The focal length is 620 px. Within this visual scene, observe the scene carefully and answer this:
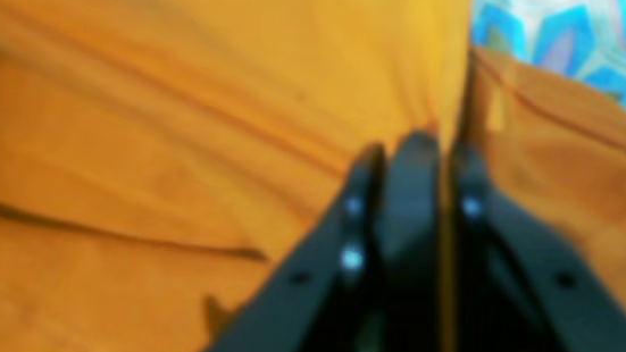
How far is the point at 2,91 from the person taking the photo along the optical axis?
16.9 centimetres

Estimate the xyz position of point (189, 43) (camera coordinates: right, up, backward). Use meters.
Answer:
(-0.027, 0.030, -0.152)

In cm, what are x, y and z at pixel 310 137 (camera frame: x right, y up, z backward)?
(0.0, 0.8, -14.5)

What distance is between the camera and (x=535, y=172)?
5.71 inches

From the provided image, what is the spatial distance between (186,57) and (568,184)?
9.5 cm

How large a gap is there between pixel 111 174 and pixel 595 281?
0.407ft

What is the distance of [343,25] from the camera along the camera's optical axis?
0.478 ft

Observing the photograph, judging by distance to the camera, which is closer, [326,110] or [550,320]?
[550,320]

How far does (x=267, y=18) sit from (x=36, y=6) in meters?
0.052

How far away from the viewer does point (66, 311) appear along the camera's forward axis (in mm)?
168

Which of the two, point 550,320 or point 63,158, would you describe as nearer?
point 550,320

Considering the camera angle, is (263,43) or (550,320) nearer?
(550,320)

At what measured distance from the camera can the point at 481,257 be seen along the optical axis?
0.091m

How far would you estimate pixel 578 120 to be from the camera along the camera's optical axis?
0.145 meters

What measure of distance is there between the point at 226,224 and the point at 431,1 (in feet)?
0.236

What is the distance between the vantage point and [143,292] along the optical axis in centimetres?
16.5

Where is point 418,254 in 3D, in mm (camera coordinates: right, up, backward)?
(15, -11, -89)

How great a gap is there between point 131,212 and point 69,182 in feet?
0.055

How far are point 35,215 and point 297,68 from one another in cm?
7.8

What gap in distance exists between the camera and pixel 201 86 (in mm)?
152

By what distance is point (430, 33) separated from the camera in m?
0.137
